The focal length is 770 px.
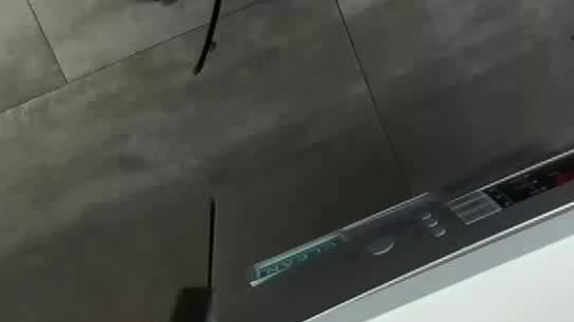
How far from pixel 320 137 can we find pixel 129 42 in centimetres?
36.0

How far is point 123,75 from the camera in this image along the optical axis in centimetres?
132.8

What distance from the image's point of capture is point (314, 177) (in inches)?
53.34

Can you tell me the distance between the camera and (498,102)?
1.348 metres

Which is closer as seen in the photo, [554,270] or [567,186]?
[554,270]

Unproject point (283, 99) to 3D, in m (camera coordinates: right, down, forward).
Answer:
(-0.006, -0.103, 1.342)

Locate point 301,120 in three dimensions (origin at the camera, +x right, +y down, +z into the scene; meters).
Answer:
(0.025, -0.068, 1.346)

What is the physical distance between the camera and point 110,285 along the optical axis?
3.195ft

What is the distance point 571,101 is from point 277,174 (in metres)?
0.519

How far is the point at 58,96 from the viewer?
1330 mm

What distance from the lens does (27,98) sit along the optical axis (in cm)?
132.8

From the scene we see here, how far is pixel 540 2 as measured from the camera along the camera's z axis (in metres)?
1.350

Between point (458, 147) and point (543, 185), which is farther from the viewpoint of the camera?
point (458, 147)

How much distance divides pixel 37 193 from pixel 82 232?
10.3cm

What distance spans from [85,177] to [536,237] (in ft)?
3.253

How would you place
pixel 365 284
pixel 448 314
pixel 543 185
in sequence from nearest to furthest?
pixel 448 314
pixel 365 284
pixel 543 185

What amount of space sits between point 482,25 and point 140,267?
724mm

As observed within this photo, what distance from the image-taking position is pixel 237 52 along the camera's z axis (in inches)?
52.41

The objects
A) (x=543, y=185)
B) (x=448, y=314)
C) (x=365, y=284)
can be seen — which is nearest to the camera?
(x=448, y=314)

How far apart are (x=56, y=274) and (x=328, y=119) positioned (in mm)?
521

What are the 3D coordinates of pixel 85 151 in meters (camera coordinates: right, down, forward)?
(-0.350, -0.016, 1.346)

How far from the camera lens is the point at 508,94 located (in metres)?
1.350

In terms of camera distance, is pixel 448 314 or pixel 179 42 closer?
pixel 448 314
